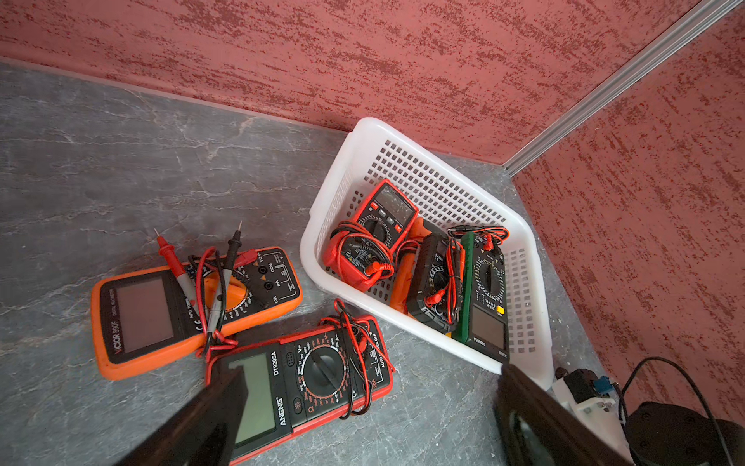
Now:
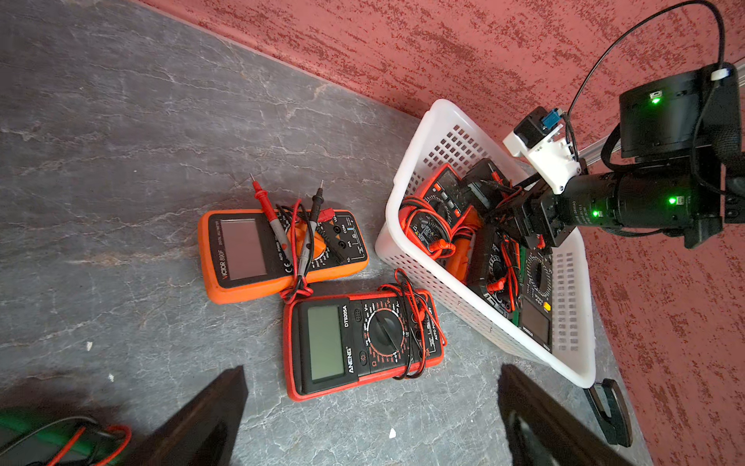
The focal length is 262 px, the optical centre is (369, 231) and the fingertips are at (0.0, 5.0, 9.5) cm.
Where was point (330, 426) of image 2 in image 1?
out of view
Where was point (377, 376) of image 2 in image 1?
[315, 422]
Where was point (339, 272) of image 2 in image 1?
[268, 315]
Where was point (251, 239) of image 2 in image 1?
[156, 300]
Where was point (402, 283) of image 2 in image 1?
[341, 314]
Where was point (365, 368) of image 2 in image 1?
[300, 417]
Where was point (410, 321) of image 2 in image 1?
[352, 353]
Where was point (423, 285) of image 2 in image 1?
[363, 312]
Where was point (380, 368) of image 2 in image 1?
[318, 412]
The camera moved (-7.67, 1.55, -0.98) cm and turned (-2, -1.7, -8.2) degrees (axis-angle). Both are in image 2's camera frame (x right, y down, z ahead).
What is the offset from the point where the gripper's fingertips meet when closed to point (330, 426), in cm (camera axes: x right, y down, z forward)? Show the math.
Match in image 1: out of view, so can't triangulate
Depth ≈ 26.5 cm
Right of the camera ≈ -4.0 cm
Down from the camera ≈ 18.5 cm
From the fingertips = (right, down, depth) - fingertips = (-4.0, 18.5, 26.5) - (0.0, 5.0, 9.5) = (-4.0, 13.5, 17.0) cm
Would the fingertips close on that exact spot? no
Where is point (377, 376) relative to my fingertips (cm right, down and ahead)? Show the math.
Match in image 1: (315, 422)
Lens distortion: small
Corrected for the turn = (315, 422) rotated by (2, 1.7, 8.2) degrees = (299, 398)
Shift in x = 299 - 377 = -78 px
Pixels from centre = 299 - 369 = -70 px
Depth = (focal length * move right - pixels from centre * move ahead) / shift = (262 * (-7.67) - (-70) * (-0.98)) / (-78) = (-2009.54 - 68.6) / (-78) = -2078.14 / (-78) = 26.6 cm
Right of the camera ≈ 0.8 cm
Down from the camera ≈ 13.8 cm
From the fingertips = (right, down, depth) - fingertips = (0.8, 13.8, 26.6) - (0.0, 5.0, 9.5) = (0.8, 8.8, 17.1) cm
Would the fingertips close on that exact spot? no
